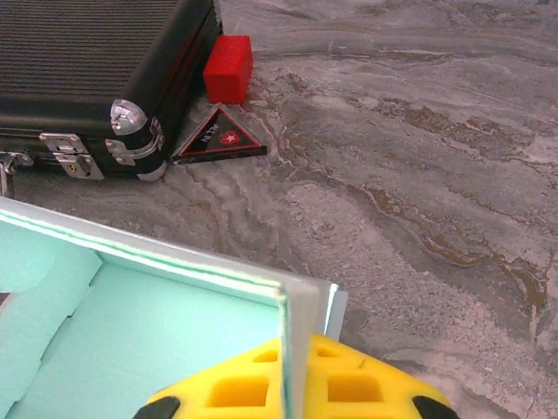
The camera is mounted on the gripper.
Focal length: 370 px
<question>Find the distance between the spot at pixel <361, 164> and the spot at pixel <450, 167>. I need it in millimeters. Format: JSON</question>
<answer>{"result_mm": 64}</answer>
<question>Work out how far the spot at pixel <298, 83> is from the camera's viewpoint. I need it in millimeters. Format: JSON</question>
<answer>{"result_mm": 337}</answer>
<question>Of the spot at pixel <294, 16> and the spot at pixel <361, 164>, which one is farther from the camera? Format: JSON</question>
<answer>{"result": "spot at pixel <294, 16>"}</answer>
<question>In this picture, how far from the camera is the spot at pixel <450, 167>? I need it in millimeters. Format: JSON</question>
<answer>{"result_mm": 265}</answer>
